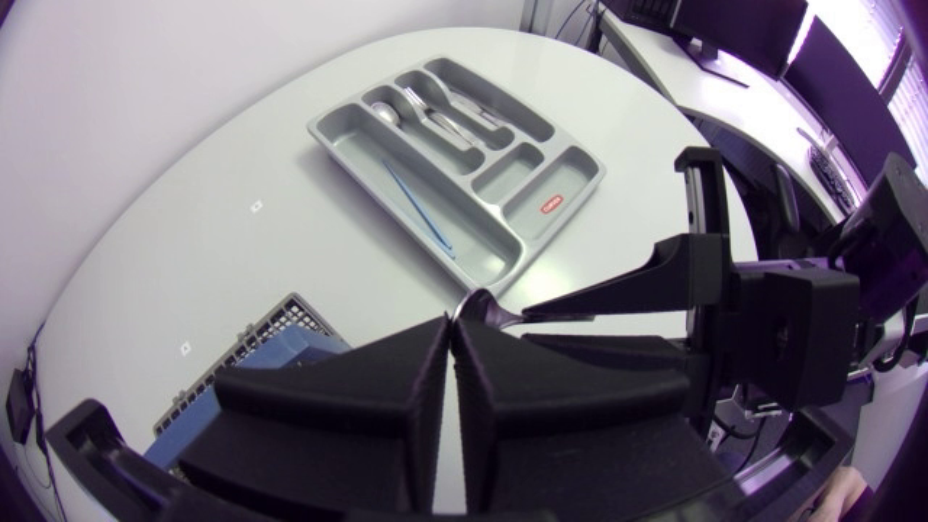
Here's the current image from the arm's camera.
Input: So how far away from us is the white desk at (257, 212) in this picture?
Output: approximately 16.6 inches
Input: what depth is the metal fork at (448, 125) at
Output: approximately 19.8 inches
